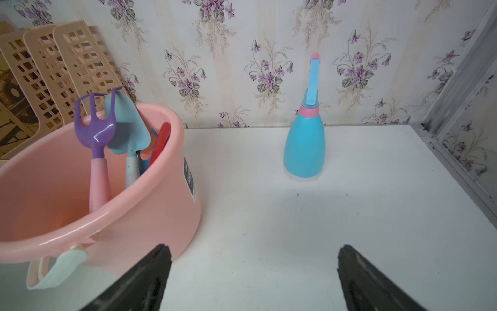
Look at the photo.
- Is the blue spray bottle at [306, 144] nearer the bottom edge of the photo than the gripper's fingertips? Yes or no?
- No.
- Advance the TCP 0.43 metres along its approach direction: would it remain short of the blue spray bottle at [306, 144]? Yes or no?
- No.
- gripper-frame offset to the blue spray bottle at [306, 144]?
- 100 millimetres to the right; 39 millimetres down; 232 millimetres forward.
